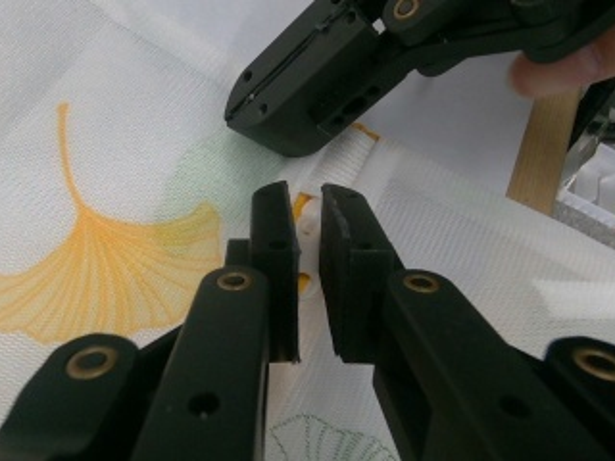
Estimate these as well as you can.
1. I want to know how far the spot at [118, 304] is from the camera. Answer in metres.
0.093m.
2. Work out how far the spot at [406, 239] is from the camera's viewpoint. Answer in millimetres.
122mm.
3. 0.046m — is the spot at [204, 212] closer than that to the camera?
No.
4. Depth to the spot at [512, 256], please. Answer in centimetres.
12.5cm.
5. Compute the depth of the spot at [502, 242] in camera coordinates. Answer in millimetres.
126mm.
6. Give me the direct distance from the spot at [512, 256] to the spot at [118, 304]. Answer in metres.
0.108m.
